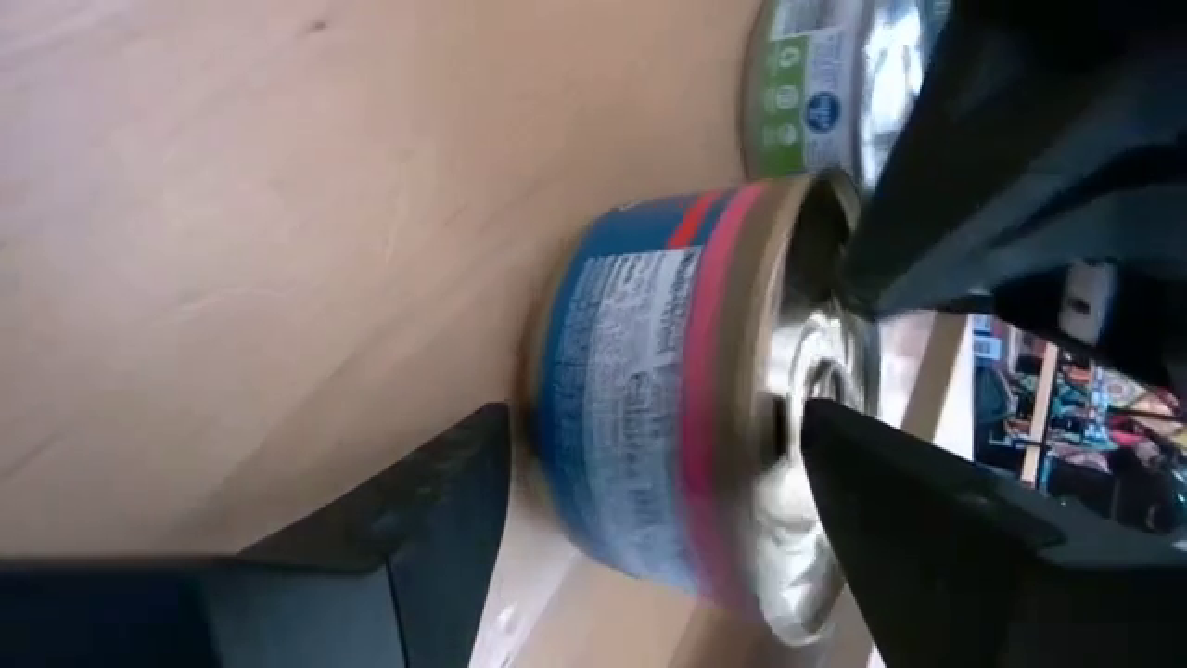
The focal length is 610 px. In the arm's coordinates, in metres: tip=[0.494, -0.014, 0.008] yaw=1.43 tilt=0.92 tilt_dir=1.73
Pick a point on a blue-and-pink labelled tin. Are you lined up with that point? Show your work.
Blue-and-pink labelled tin: at (696, 398)
Going straight down, the gripper lands at: (649, 438)
Error right in the picture ≈ -0.006 m, ignoring height (the point only appears right of the landing spot because of the viewpoint)
Error up in the picture ≈ 0.010 m
Picture right, in the arm's axes = (cos(yaw), sin(yaw)) = (cos(1.43), sin(1.43)) = (0.140, 0.990)
Picture up, in the arm's axes = (-sin(yaw), cos(yaw)) = (-0.990, 0.140)
Move = error right · picture right + error up · picture up = -0.006 · (0.140, 0.990) + 0.010 · (-0.990, 0.140) = (-0.011, -0.005) m
New position = tip + move = (0.494, -0.014) + (-0.011, -0.005) = (0.483, -0.019) m
Length of the move = √((-0.011)² + (-0.005)²) = 0.012 m
Lined up (within 0.02 m)? 0.012 < 0.02, so yes
